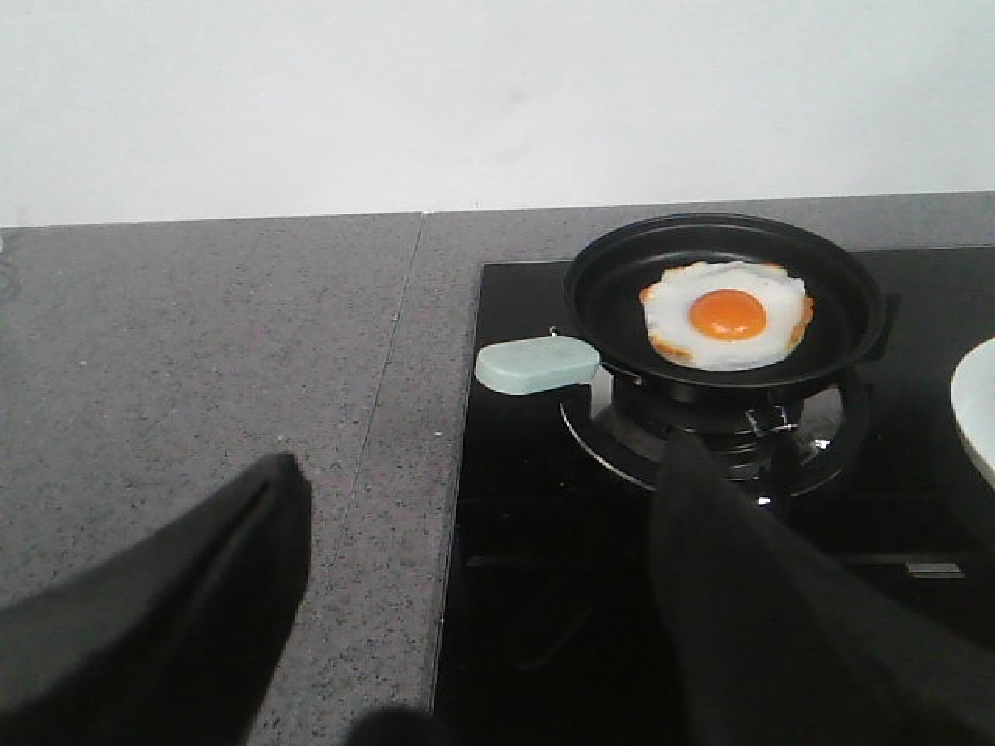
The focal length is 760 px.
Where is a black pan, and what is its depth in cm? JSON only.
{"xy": [627, 260], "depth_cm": 46.7}
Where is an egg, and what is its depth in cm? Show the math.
Location: (717, 314)
Edges: (645, 316), (812, 316)
Size in pixels = 812 - 645 = 167 px
Real size ≈ 8.8 cm
Distance from the camera = focal length · real size / size in pixels = 760 · 8.8 / 167 = 40.0 cm
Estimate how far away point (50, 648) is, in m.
0.067
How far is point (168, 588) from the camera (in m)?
0.078
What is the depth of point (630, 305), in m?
0.441
